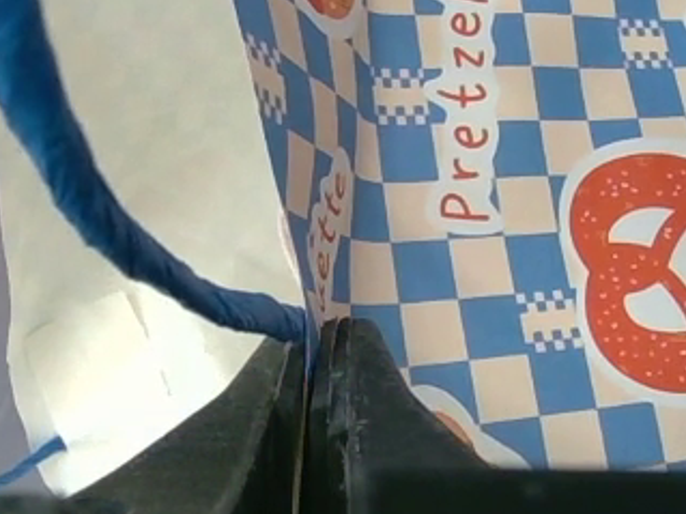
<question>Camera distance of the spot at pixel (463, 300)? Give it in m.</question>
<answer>0.181</answer>
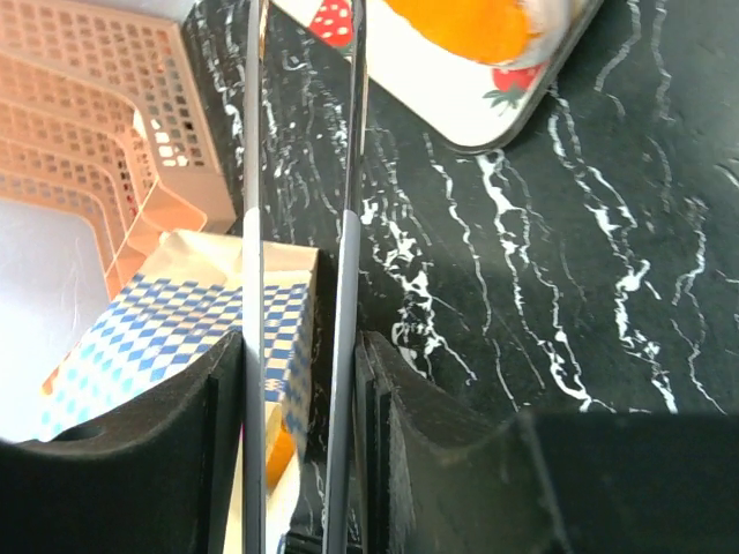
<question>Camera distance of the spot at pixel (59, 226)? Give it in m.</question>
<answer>0.835</answer>
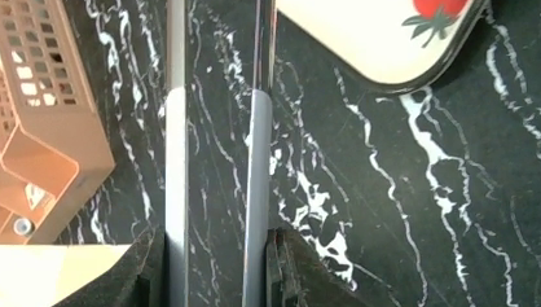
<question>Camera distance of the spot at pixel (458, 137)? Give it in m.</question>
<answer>0.308</answer>
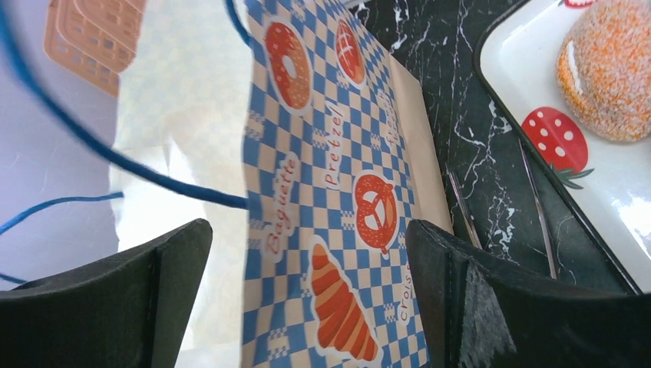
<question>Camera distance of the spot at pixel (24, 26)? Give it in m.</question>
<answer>0.502</answer>
